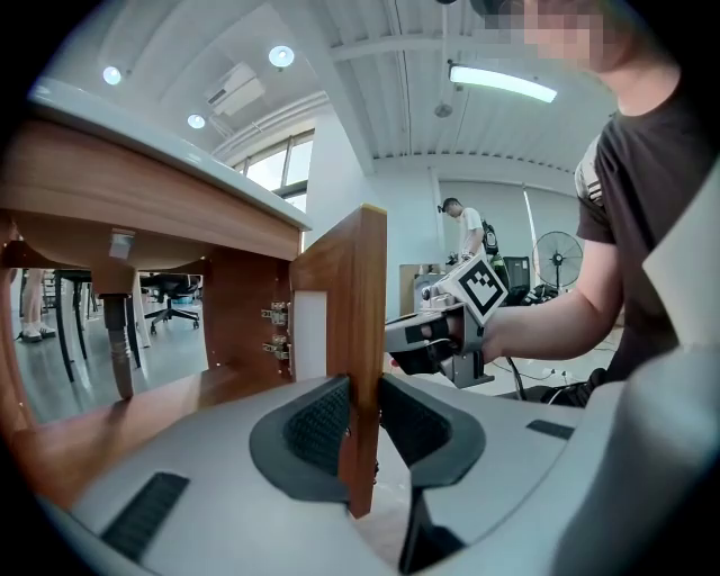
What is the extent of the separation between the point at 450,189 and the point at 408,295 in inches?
81.69

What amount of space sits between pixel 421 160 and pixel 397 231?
1398 mm

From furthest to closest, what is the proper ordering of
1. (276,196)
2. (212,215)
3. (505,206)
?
1. (505,206)
2. (276,196)
3. (212,215)

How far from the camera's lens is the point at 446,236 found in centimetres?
255.2

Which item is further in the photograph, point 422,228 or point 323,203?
point 323,203

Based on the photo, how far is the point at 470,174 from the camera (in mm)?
2339

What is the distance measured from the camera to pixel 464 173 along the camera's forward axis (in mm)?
2366

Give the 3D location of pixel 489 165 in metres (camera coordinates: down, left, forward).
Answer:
(-2.198, -2.234, 2.186)

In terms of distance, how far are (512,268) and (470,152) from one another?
2.132 metres

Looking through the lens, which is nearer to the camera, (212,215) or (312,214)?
(212,215)

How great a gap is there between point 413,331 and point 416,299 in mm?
1991

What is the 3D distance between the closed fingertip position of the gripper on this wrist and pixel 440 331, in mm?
115

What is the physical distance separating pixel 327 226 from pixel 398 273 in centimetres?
154.0

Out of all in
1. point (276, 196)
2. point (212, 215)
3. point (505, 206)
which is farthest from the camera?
point (505, 206)

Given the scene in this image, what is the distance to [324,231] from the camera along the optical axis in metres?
2.987

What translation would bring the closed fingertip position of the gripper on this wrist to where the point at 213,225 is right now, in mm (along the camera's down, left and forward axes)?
(-131, 186, 47)

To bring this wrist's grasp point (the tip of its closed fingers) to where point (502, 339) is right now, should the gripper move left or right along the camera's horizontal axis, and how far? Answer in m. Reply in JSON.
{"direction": "right", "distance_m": 0.174}

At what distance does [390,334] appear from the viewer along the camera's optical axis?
0.189 meters

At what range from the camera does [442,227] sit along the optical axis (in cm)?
249.2

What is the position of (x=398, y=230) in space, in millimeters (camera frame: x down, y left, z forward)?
(-992, -587, 2679)

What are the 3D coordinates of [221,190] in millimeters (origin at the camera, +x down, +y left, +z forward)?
(-124, 176, 157)

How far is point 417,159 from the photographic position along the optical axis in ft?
8.140

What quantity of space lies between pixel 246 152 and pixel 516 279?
7.408 metres

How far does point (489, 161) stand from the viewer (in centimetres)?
216.7

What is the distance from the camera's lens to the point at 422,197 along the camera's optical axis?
101.39 inches
